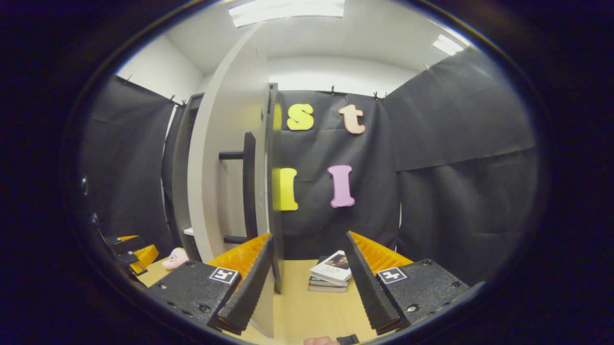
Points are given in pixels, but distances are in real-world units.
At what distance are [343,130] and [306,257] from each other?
2.935 feet

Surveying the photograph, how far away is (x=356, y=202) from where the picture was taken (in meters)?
0.805

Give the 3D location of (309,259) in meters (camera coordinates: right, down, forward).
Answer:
(0.011, 0.591, 0.828)

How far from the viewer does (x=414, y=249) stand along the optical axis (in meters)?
0.728

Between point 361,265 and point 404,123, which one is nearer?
point 361,265

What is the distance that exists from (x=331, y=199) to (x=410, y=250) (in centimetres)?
68.8

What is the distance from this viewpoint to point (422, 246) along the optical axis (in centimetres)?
71.9

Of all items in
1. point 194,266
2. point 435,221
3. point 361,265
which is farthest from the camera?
point 435,221

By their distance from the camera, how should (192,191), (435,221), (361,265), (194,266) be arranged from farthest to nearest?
(435,221)
(192,191)
(361,265)
(194,266)

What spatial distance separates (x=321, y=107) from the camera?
0.881 meters

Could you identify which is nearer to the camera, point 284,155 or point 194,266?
point 194,266

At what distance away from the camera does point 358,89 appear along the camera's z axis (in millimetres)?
921

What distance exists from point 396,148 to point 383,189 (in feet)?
1.049

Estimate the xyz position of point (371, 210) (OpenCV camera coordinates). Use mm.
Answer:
(354, 219, 792)

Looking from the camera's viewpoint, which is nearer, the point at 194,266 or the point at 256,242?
the point at 194,266

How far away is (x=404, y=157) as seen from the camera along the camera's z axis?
813 millimetres

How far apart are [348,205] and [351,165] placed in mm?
253

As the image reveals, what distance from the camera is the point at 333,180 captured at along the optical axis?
33.04 inches

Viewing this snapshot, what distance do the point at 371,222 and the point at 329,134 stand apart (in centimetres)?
61.9

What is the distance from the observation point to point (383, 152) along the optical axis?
2.747 ft

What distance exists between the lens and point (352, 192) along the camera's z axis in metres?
0.819

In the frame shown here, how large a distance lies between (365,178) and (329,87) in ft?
2.496

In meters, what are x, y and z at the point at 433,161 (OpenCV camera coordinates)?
(0.756, -0.102, 0.694)
